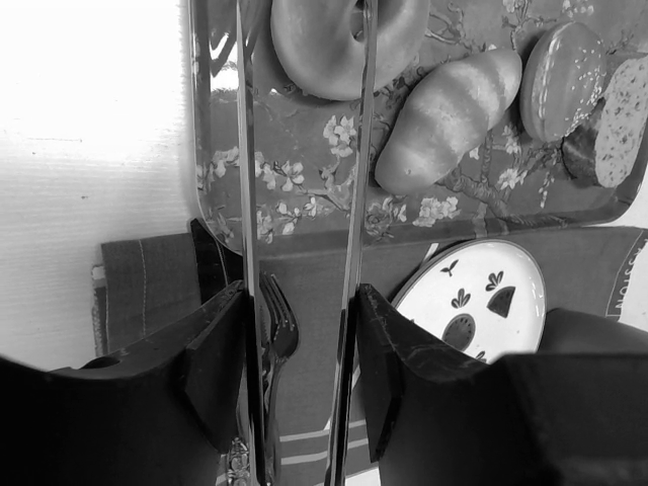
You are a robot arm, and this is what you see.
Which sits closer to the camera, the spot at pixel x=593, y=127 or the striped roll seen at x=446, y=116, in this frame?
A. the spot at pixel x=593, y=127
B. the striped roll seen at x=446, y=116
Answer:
B.
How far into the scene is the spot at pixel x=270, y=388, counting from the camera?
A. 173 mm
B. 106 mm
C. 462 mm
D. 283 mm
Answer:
D.
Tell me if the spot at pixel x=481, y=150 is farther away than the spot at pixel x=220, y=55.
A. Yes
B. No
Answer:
A.
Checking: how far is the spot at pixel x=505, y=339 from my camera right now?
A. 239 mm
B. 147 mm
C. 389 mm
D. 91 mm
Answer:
C.
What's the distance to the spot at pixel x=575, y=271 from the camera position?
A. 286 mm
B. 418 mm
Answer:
B.
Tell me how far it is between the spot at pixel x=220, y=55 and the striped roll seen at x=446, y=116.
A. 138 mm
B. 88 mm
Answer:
A.
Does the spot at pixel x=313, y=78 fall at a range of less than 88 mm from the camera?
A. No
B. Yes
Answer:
A.
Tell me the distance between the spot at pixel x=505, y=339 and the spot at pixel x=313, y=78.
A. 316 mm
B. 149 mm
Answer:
A.
